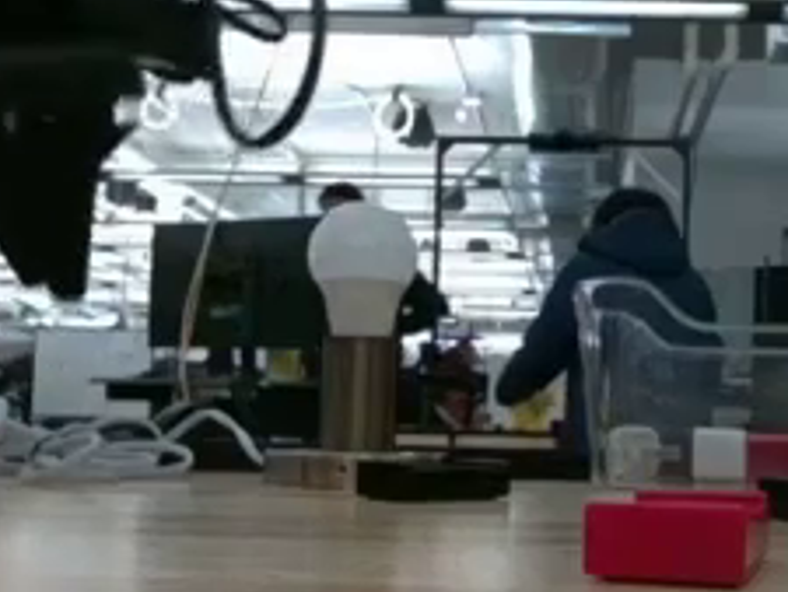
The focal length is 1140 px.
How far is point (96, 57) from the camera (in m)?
0.40
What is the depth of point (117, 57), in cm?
40.6
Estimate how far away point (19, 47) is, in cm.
39.1
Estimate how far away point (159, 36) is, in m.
0.48
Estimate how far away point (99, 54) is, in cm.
40.2
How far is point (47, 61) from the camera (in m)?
0.39
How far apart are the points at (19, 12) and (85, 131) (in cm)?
6.2
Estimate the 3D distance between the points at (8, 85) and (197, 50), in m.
0.11
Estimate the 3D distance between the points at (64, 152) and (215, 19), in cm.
9.1
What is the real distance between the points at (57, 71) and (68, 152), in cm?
5.5
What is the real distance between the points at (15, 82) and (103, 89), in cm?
2.8
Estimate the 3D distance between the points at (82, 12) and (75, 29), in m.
0.008
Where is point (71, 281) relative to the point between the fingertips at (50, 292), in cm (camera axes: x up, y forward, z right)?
0.4, -3.2, 2.3
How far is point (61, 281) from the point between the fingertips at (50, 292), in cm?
4.0
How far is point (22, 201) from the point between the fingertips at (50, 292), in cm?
6.7
